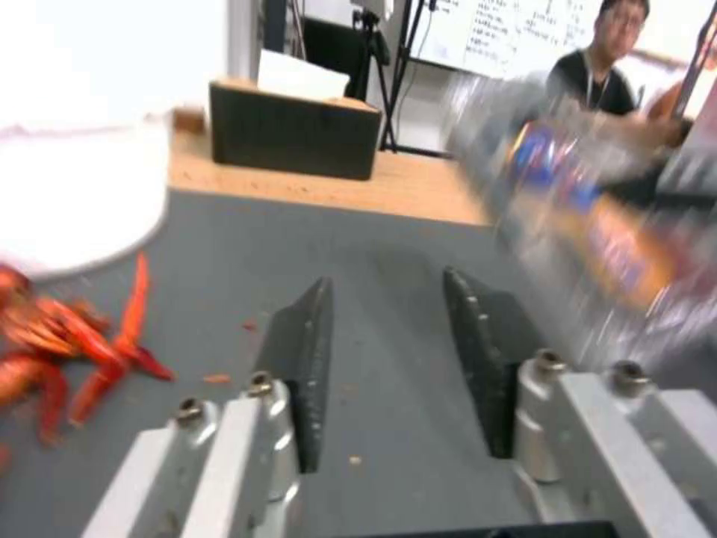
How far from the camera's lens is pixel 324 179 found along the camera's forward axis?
1.718ft

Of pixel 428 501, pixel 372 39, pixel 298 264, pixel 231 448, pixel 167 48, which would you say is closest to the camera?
pixel 231 448

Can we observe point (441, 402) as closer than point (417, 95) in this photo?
Yes

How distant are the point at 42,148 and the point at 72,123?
0.019 m

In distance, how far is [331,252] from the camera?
364 millimetres

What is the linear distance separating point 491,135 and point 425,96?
9.273 feet

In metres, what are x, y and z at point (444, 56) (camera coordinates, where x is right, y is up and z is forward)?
(0.602, 1.140, 2.532)

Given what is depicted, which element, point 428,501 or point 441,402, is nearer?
point 428,501

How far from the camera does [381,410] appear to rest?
0.227m

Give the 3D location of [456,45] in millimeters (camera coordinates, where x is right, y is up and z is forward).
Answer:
(687, 1189, 2516)

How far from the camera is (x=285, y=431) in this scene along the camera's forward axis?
0.082m

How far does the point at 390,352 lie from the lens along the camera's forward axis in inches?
10.58

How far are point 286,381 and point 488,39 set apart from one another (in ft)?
9.531

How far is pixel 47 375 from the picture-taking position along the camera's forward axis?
19.0cm

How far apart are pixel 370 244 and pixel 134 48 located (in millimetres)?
442

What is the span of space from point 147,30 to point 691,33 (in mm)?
3197

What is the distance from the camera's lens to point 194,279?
0.960 ft

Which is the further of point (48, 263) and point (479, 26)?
point (479, 26)

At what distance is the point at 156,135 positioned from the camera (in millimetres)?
277

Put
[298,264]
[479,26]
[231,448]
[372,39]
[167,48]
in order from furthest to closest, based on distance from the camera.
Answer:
[479,26] → [372,39] → [167,48] → [298,264] → [231,448]

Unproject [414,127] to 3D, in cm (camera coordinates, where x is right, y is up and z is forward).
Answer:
(45.8, 89.5, 296.4)

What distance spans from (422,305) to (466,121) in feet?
0.399

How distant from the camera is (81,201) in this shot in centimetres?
24.2
